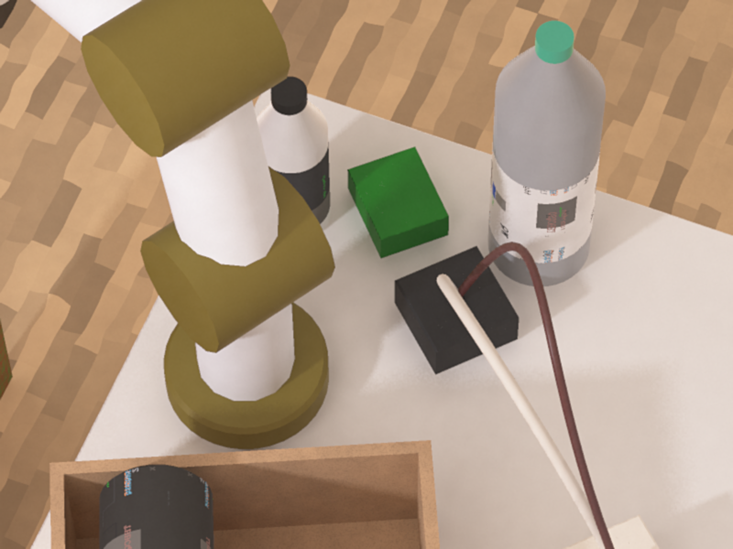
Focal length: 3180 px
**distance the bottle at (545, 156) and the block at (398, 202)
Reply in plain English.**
distance from the bottle at (545, 156) to the block at (398, 202) is roughly 0.7 ft

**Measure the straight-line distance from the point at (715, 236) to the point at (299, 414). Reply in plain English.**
The distance of the point at (715, 236) from the point at (299, 414) is about 1.3 ft.

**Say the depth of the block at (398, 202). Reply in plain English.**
As far as I can tell, the block at (398, 202) is 8.9 ft from the camera.

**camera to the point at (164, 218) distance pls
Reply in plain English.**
The distance from the camera to the point at (164, 218) is 12.1 ft.

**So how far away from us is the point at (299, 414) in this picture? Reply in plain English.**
The range from the camera to the point at (299, 414) is 8.6 ft.

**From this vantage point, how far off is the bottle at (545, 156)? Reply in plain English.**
The depth of the bottle at (545, 156) is 8.3 ft.

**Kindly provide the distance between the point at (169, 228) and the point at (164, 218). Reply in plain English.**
A string stretched from the point at (169, 228) to the point at (164, 218) would measure 4.0 ft.

